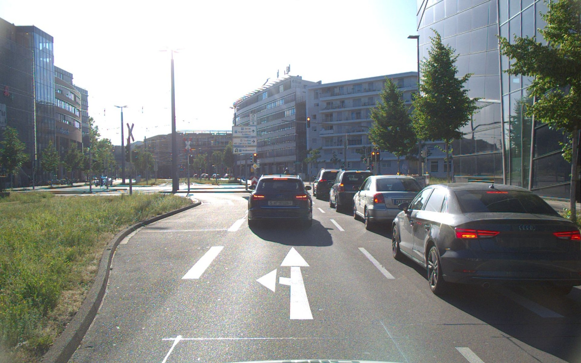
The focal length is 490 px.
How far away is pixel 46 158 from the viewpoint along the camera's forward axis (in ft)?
261

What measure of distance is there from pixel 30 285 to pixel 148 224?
923 cm

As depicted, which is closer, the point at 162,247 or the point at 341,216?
the point at 162,247

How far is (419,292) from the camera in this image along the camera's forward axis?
6.37 m

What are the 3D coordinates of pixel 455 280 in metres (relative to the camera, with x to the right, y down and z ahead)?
(2.04, 1.24, 6.21)

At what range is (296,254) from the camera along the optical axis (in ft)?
29.8

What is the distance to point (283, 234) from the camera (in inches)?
469

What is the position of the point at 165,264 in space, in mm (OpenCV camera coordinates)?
(-2188, 1373, 8221)

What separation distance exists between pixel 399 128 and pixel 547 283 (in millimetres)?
26450

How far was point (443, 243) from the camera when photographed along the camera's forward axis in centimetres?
621

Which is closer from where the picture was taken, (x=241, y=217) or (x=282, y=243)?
(x=282, y=243)

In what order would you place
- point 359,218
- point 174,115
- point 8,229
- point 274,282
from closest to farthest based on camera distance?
point 274,282, point 8,229, point 359,218, point 174,115

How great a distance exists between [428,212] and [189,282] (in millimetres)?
3519

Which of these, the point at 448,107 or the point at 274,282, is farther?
the point at 448,107

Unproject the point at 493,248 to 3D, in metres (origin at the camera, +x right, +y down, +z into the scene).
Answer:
(2.30, 0.77, 5.67)

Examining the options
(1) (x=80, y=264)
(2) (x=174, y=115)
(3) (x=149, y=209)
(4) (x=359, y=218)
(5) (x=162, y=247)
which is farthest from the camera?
(2) (x=174, y=115)

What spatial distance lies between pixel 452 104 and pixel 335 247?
14082 mm

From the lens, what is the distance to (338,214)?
55.9 feet

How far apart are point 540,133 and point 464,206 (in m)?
19.3

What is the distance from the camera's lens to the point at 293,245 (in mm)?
10115

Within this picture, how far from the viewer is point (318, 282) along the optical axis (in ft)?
22.5

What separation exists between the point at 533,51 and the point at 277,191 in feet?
23.7

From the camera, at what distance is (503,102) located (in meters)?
26.7
